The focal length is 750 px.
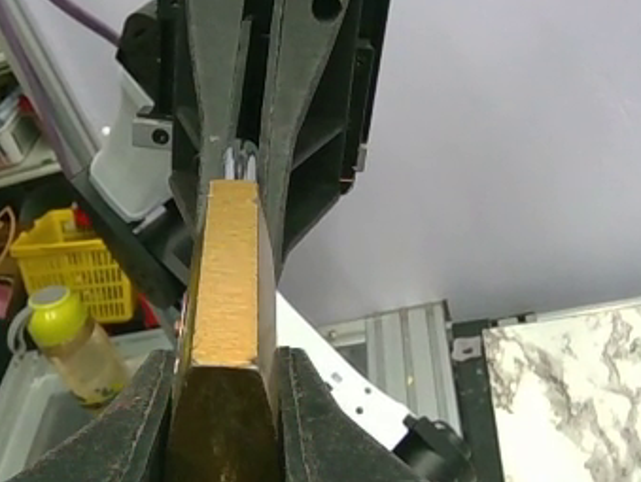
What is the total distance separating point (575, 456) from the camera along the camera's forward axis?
0.673 m

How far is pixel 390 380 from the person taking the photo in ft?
2.618

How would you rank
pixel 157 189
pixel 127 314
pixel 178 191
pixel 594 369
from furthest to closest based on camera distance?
pixel 127 314
pixel 594 369
pixel 157 189
pixel 178 191

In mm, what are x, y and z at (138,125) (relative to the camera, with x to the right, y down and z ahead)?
(-61, -39, 248)

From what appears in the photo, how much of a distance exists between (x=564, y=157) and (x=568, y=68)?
9.4 cm

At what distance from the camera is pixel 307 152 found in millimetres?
214

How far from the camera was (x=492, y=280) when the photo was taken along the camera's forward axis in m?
0.838

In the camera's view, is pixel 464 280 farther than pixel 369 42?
Yes

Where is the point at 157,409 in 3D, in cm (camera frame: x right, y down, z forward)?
(-2.4, 2.4, 10.6)

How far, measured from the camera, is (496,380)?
0.761 meters

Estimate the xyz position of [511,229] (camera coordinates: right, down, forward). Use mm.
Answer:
(198, -11, 793)

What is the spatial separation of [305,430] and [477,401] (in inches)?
26.96

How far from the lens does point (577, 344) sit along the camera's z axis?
2.521 ft

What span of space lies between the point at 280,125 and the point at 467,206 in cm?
60.7

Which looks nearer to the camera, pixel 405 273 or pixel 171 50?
pixel 171 50

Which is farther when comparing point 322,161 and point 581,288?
point 581,288

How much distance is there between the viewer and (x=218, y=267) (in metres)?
0.108

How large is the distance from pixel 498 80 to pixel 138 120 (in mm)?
502

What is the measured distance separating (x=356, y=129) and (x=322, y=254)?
0.585 m

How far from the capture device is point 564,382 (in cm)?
73.8

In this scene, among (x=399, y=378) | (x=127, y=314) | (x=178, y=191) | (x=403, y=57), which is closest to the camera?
(x=178, y=191)

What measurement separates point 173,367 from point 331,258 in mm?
700

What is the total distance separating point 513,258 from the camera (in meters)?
0.815
